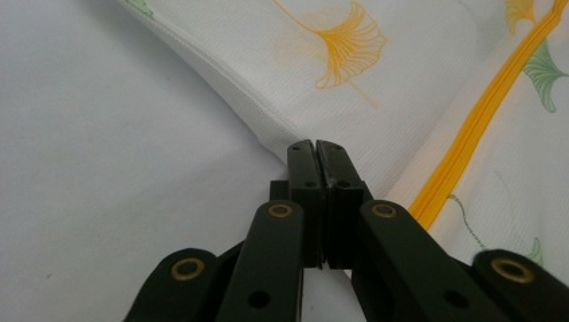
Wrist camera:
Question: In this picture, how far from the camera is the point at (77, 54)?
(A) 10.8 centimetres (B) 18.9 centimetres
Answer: (A)

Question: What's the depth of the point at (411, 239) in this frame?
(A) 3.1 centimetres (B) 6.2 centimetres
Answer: (B)

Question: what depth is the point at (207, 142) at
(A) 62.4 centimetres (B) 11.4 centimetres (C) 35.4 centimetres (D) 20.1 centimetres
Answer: (B)

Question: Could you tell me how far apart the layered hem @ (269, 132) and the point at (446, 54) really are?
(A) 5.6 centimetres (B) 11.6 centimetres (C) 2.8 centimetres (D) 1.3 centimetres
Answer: (B)

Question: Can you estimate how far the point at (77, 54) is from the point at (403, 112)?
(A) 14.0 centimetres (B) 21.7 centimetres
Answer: (A)

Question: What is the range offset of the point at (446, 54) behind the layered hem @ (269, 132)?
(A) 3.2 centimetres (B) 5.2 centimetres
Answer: (B)

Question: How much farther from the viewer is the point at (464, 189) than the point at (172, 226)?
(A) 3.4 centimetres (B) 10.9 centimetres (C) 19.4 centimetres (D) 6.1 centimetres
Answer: (A)

